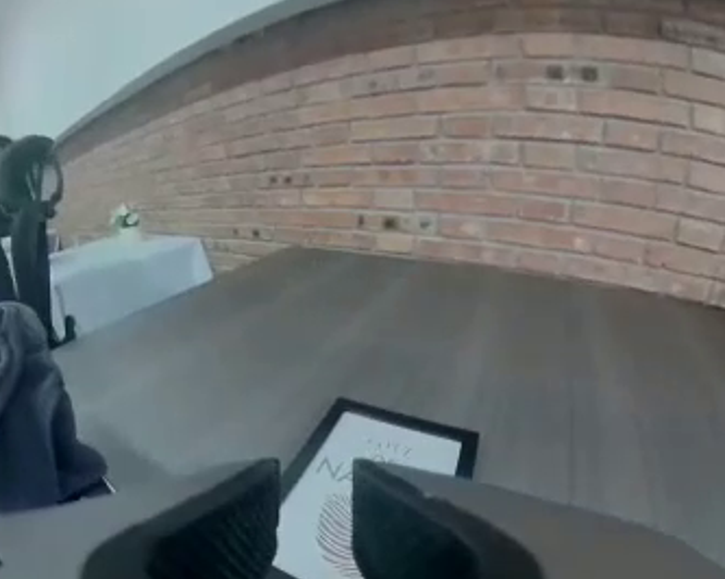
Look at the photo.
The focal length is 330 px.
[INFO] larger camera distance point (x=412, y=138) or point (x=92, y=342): point (x=412, y=138)
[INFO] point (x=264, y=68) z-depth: 34.4 inches
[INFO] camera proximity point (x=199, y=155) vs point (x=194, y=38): point (x=194, y=38)
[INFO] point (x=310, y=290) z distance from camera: 26.8 inches
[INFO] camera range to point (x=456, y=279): 28.6 inches
